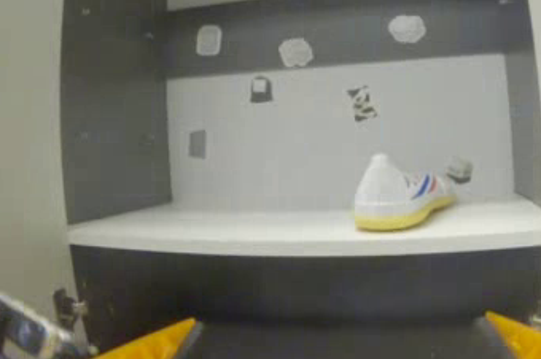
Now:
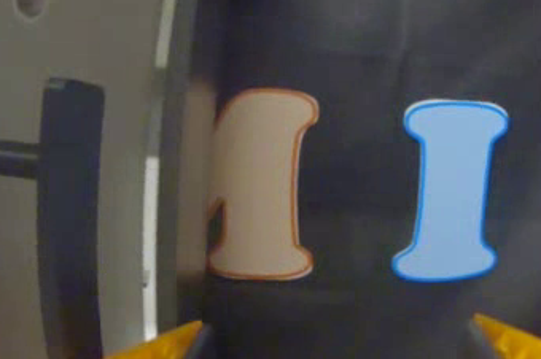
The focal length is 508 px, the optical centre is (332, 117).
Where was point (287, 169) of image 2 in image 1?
out of view
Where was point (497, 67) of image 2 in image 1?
out of view
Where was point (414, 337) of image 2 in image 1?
out of view
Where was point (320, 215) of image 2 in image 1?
out of view
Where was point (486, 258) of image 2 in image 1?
out of view
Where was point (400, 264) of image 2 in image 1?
out of view
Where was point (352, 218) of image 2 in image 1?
out of view
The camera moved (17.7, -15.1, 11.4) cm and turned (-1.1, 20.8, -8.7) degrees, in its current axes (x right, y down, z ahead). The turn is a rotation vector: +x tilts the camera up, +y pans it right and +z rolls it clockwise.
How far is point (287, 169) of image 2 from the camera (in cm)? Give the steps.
Match in image 1: out of view, so can't triangulate
Estimated depth ~ 73.8 cm
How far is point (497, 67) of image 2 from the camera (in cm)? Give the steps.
Match in image 1: out of view, so can't triangulate
Estimated depth ~ 77.4 cm
